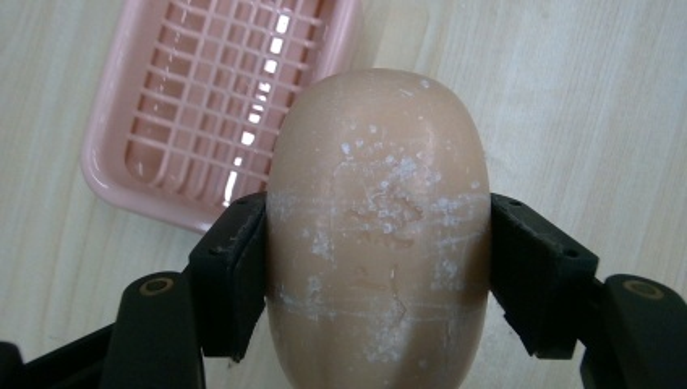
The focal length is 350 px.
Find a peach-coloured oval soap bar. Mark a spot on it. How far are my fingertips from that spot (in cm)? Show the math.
Where the fingertips would meet: at (373, 218), depth ~ 11.4 cm
Peach-coloured oval soap bar: at (378, 188), depth ~ 7.4 cm
Ahead = object depth - fingertip depth = 7.4 - 11.4 = -4.0 cm
Right of the fingertips ~ -0.2 cm
Down from the fingertips ~ -0.9 cm
Total distance = sqrt(ahead**2 + right**2 + down**2) = sqrt((-4.0)**2 + (-0.2)**2 + (-0.9)**2) = 4.1 cm
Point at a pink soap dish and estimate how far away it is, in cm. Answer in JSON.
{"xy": [216, 60], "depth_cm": 15.0}
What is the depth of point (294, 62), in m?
0.152
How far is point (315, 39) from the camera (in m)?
0.151
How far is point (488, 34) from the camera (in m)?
0.161
